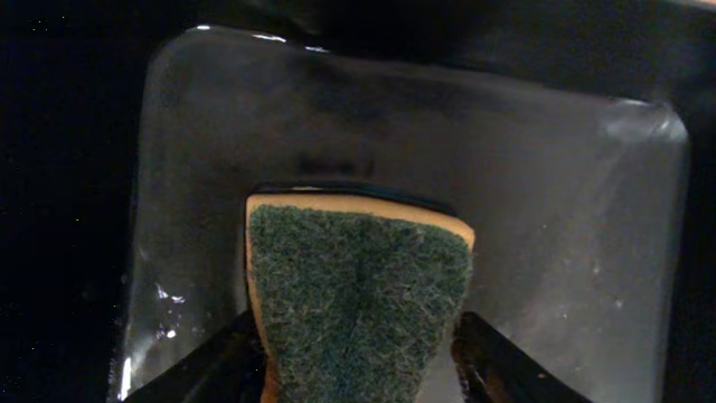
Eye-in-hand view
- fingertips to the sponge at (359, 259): 26 millimetres
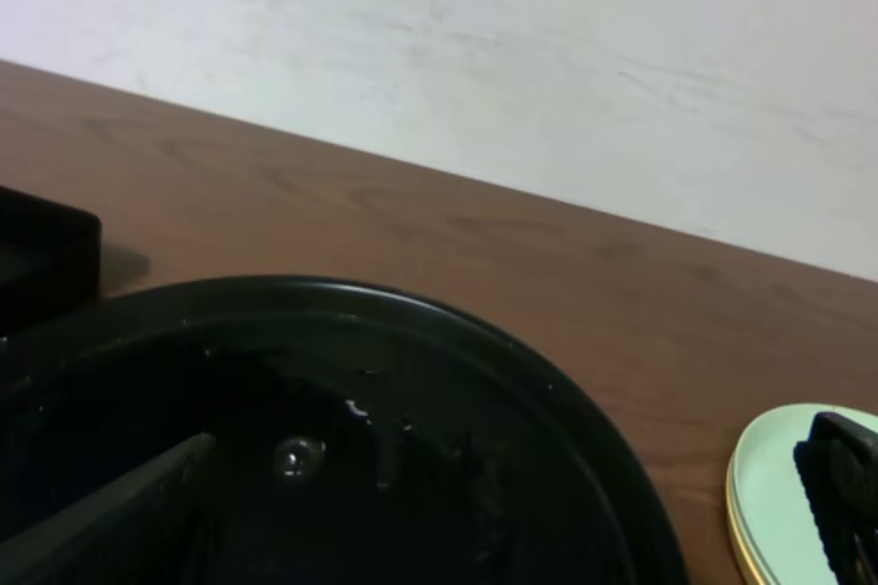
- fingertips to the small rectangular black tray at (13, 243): 432 millimetres
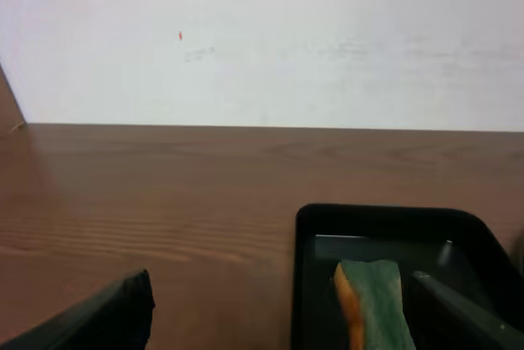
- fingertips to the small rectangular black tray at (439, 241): 300 millimetres
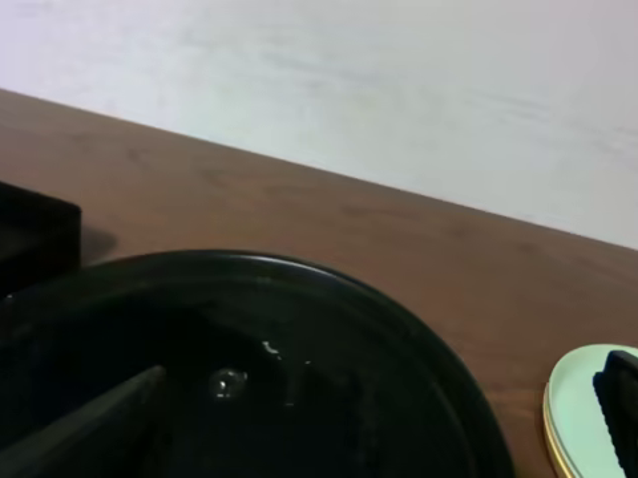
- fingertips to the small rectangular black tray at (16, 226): 431 millimetres
